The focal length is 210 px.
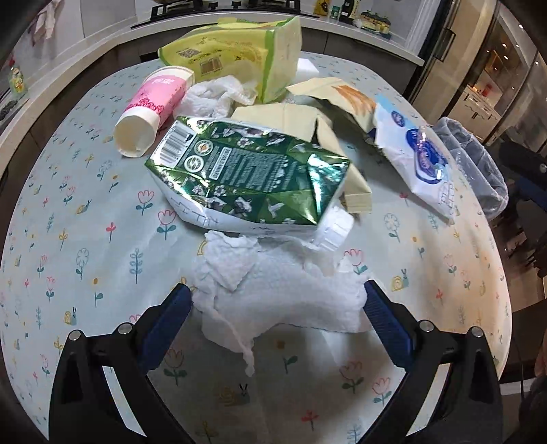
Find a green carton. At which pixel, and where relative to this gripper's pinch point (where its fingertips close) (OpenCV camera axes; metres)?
(246, 174), offset (-0.015, -0.061, -0.015)

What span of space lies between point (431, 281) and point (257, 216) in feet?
0.507

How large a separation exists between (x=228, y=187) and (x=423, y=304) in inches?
6.56

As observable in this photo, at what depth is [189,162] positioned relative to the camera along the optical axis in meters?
0.120

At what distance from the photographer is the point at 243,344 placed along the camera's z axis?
3.88 inches

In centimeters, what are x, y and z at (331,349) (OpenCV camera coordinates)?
(3.5, 7.9, 10.9)

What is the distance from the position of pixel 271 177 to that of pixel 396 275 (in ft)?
0.384

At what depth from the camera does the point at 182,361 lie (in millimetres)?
96

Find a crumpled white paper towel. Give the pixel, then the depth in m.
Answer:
[280, 293], 0.107 m

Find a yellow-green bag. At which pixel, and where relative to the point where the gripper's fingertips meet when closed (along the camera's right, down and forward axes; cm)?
(239, 55), offset (-3.6, -20.6, 3.4)

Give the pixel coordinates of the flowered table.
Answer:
[85, 239]

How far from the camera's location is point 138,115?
126 mm

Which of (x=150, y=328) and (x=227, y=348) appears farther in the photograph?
(x=227, y=348)

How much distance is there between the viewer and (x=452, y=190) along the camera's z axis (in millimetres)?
156

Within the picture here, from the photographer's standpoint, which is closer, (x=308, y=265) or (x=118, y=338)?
(x=118, y=338)

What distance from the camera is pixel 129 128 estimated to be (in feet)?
0.448

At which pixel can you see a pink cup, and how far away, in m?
[154,109], 0.135 m

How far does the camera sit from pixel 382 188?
6.93 inches

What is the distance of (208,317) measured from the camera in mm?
103

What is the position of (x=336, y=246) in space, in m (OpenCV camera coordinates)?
(0.033, 0.013, 0.109)

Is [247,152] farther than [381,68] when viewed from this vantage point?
No

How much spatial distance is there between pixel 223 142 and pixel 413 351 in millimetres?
147
